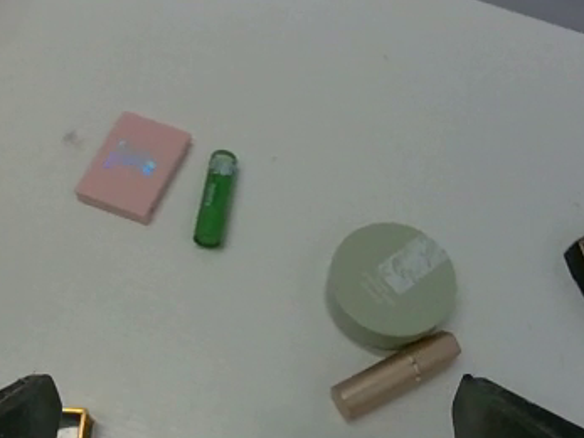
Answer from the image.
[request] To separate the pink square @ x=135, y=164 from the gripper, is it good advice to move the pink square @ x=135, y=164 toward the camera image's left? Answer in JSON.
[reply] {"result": "yes"}
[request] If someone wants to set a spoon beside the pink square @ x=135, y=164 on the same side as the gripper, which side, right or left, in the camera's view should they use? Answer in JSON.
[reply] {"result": "right"}
